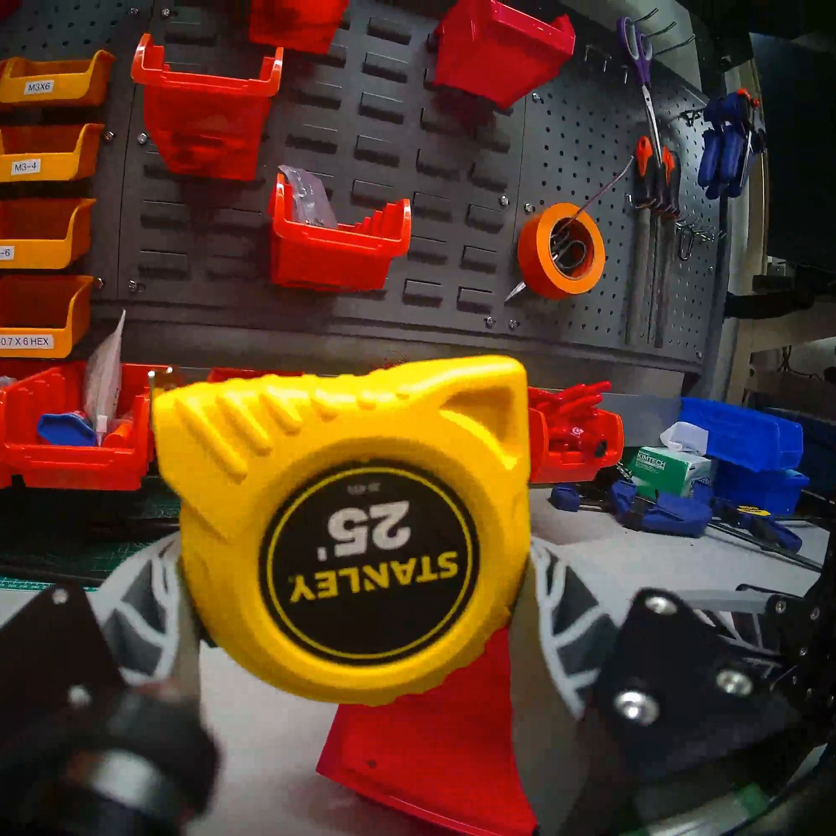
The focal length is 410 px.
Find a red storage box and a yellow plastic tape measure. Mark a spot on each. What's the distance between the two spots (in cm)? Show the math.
Red storage box: at (349, 256), depth ≈ 30.5 cm
Yellow plastic tape measure: at (356, 535), depth ≈ 8.0 cm
Difference across the image ≈ 14.7 cm
Depth difference = 30.5 - 8.0 = 22.5 cm
Total distance = √(difference across the image² + depth difference²) = √(14.7² + 22.5²) = 26.9 cm
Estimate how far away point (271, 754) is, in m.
0.187
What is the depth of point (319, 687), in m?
0.082
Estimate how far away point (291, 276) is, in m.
0.317
